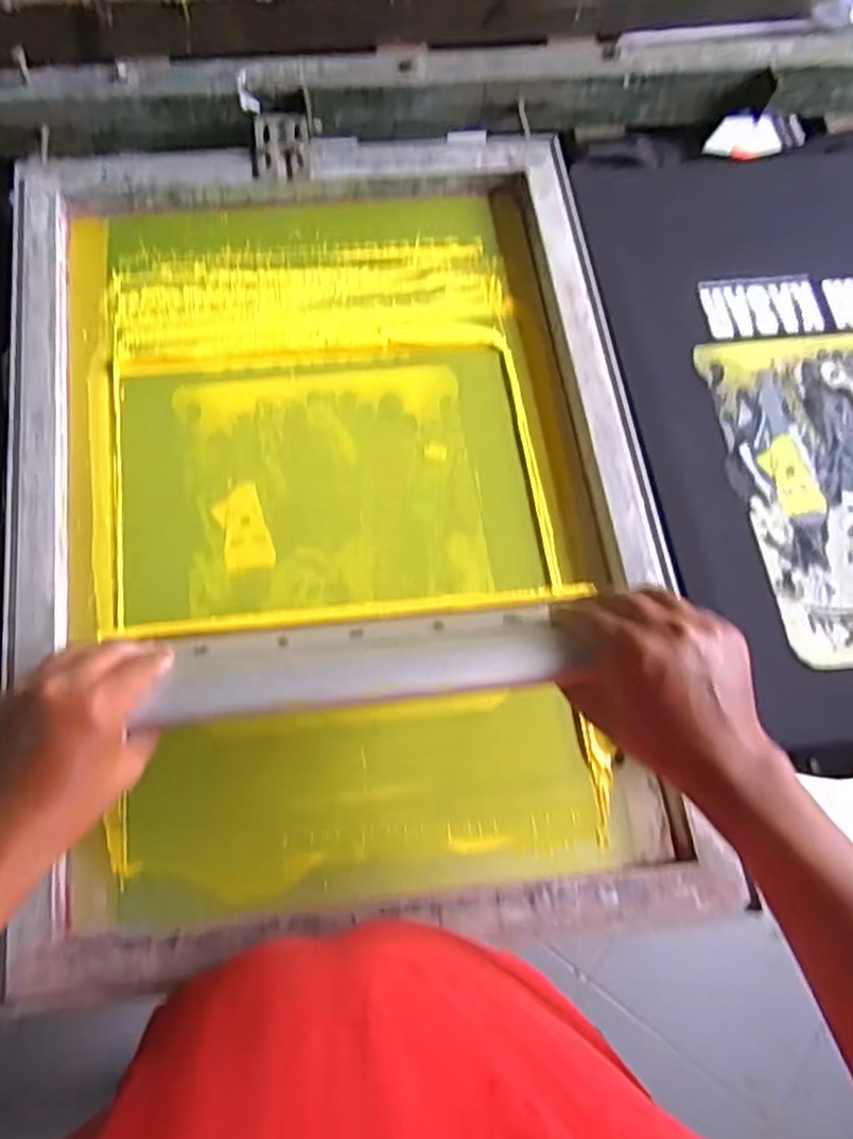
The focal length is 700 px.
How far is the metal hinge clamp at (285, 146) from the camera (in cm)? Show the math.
Opposite edges: (281, 112), (281, 181)
Real size ≈ 6.7 cm
Size in the image = 181 − 112 = 69 px
Depth = focal length × real size ÷ size in the image = 700 × 6.7 ÷ 69 = 68.0 cm
